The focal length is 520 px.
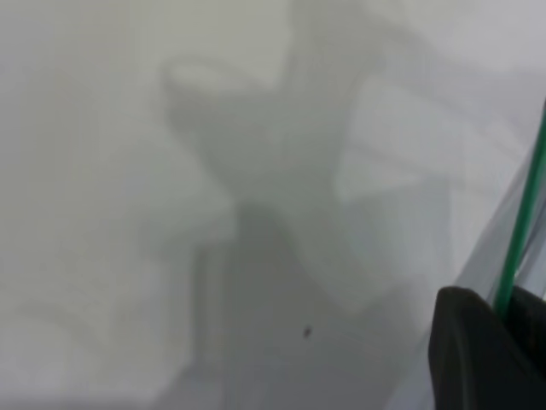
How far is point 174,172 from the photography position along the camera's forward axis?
0.32 meters

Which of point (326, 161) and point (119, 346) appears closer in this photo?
point (119, 346)

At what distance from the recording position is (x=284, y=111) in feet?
1.16

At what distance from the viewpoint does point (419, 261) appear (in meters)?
0.35

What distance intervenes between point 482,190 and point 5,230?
1.007ft

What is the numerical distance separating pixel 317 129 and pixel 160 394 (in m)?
0.20

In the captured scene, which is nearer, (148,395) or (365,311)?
(148,395)

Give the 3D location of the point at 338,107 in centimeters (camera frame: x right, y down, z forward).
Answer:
(4.2, -7.3, 36.6)

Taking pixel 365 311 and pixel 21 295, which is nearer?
pixel 21 295

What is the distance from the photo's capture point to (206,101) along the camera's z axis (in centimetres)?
33.4

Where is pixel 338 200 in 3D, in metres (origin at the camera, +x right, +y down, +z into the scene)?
(0.040, -0.007, 0.347)

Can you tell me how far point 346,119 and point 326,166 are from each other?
0.127 ft

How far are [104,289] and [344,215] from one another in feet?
0.51

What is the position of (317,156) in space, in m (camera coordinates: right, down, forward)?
(0.026, -0.037, 0.354)

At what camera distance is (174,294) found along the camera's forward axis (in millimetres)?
296

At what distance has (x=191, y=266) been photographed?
30.4 centimetres

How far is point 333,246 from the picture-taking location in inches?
13.35

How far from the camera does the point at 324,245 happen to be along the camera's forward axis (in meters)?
0.34

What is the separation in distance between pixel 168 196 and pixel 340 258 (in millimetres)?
116

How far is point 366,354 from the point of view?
1.059ft

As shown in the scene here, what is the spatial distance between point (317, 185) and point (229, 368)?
0.427 feet
